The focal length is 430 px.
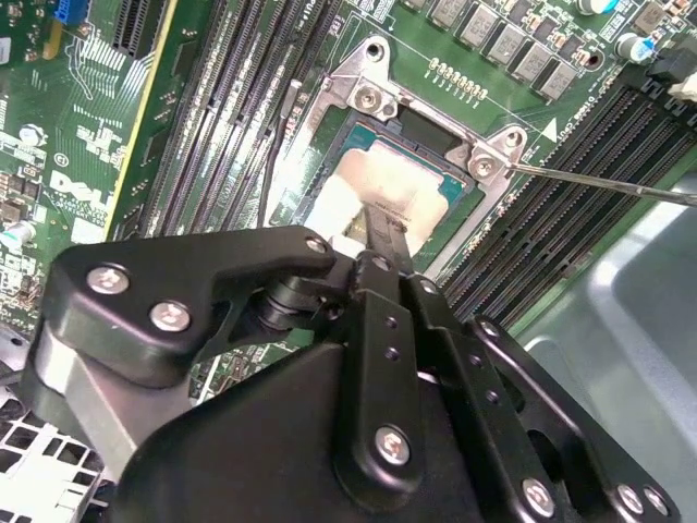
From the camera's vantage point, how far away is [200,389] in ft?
0.739

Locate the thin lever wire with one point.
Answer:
(610, 182)

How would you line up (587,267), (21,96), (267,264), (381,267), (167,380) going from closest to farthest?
1. (167,380)
2. (267,264)
3. (381,267)
4. (21,96)
5. (587,267)

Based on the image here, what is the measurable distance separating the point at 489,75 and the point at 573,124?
3.5 centimetres

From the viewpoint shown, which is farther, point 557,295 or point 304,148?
point 557,295

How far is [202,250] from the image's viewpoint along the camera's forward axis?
8.8 centimetres

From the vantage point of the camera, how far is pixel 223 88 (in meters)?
0.143

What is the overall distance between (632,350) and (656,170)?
64mm

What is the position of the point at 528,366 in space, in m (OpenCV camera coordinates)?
(0.046, 0.027, 0.109)

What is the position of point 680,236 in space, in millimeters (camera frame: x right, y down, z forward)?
(121, -8, 155)

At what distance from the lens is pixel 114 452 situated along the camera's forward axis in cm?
6.1

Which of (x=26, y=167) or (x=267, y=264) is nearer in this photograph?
(x=267, y=264)

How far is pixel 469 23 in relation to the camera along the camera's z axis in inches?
5.00

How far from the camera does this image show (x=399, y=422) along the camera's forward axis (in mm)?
68

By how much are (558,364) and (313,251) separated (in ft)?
0.408

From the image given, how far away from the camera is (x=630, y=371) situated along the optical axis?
147mm

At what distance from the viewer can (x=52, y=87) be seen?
14.6cm

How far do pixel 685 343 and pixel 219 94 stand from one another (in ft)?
0.567
